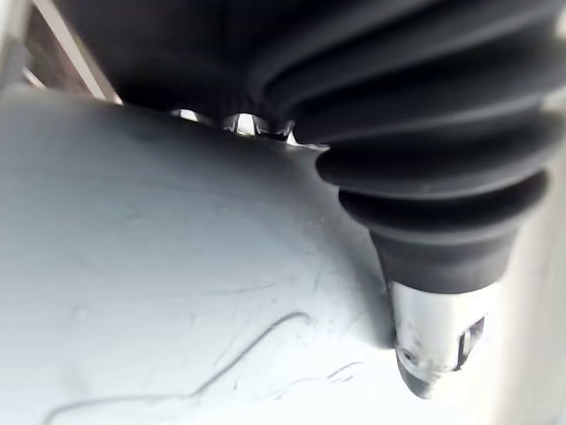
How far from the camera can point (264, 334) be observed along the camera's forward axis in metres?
0.08

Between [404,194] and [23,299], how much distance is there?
0.287 ft

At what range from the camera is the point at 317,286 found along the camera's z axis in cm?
8.9

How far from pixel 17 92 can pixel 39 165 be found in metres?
0.02

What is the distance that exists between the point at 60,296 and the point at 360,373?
8.8 centimetres

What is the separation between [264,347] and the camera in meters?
0.08

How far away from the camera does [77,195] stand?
0.234 feet

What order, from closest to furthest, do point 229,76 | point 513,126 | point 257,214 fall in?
point 513,126, point 229,76, point 257,214

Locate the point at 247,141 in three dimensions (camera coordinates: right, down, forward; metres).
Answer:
(-0.015, -0.028, 0.092)

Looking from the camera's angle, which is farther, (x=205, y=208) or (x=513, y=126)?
(x=205, y=208)

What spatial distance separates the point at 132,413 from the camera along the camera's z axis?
0.06m

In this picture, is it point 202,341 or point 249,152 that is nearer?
point 202,341

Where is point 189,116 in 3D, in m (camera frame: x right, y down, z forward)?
(-0.032, -0.034, 0.086)

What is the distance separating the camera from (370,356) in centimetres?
9.0

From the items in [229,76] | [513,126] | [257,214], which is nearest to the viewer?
[513,126]

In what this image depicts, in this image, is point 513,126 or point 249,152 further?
point 249,152

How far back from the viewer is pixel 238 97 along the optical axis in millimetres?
75

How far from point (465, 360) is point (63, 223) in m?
0.12

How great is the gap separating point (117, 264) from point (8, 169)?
0.04 meters

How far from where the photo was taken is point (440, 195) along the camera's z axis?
50mm

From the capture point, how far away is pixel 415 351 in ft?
0.28

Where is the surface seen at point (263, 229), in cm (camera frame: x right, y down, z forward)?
(-0.9, 0.3, 8.6)

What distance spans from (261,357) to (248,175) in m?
0.06
